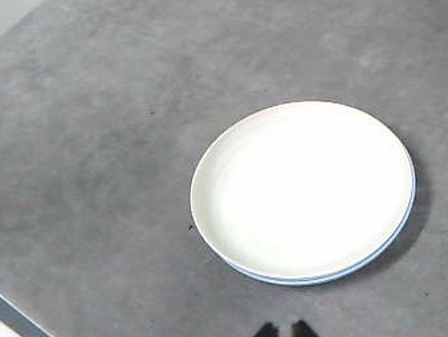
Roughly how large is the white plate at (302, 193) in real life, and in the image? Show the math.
True span: about 20.4 cm
Edges: (191, 193), (414, 193)
Apparent span = 414 - 191 = 223 px
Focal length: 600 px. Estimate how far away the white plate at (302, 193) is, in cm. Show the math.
Depth = focal length * true span / apparent span = 600 * 20.4 / 223 = 54.9 cm
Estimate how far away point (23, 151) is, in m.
0.69
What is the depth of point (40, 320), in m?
0.55
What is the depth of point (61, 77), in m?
0.76
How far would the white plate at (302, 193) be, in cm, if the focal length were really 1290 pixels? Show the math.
Depth = focal length * true span / apparent span = 1290 * 20.4 / 223 = 118.0 cm
